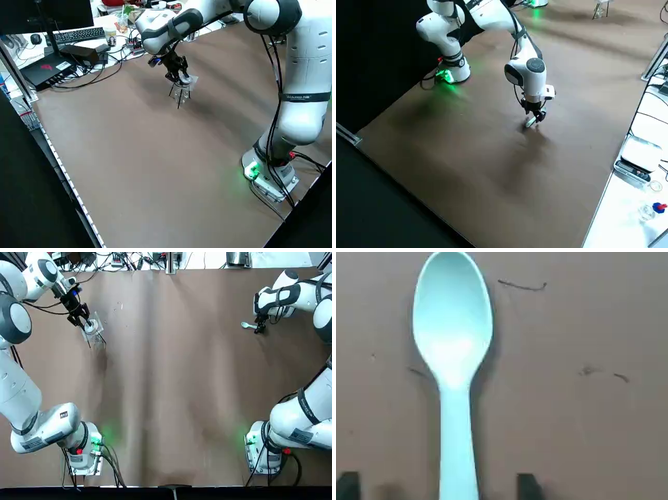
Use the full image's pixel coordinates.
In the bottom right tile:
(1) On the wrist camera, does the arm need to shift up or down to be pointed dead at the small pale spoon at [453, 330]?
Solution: up
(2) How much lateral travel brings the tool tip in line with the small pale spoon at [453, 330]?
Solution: 0.5 centimeters to the right
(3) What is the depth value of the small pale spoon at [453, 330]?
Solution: 15.2 centimeters
